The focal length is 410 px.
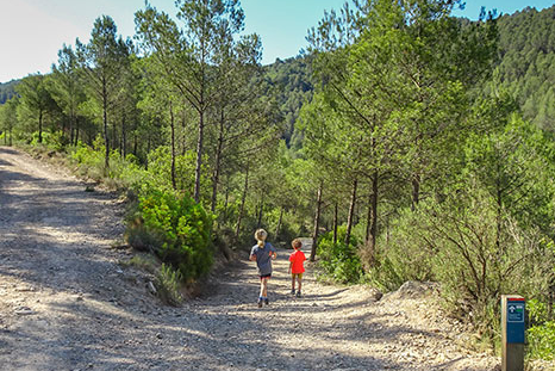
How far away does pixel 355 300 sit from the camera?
969cm

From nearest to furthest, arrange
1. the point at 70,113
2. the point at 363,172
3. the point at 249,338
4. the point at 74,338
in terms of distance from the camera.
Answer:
1. the point at 74,338
2. the point at 249,338
3. the point at 363,172
4. the point at 70,113

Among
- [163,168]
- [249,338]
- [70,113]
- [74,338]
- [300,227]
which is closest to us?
[74,338]

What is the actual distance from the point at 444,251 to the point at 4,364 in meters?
6.35

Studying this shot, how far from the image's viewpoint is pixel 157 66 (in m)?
15.3

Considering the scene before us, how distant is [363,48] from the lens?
1214 centimetres

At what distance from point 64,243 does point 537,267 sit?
9995 mm

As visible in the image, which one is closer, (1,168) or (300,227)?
(1,168)

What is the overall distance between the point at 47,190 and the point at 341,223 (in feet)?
142

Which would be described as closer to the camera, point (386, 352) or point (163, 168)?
point (386, 352)

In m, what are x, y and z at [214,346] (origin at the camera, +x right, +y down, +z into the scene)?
(-0.95, 2.42, 6.07)

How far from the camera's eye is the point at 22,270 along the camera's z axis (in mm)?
7851

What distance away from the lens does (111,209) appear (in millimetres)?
14339

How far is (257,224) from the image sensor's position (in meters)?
43.5

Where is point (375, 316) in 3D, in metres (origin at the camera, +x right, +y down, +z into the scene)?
(1.82, 2.46, 7.83)

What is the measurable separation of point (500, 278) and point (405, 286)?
2605mm

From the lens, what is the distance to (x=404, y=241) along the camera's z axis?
924cm

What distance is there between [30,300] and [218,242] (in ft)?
39.0

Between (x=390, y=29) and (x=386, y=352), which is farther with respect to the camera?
(x=390, y=29)

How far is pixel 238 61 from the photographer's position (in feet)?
53.3

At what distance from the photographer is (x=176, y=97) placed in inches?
680

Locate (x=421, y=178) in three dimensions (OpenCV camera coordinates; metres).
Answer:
(4.01, -0.20, 11.97)

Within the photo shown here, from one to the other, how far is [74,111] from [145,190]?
79.3 feet
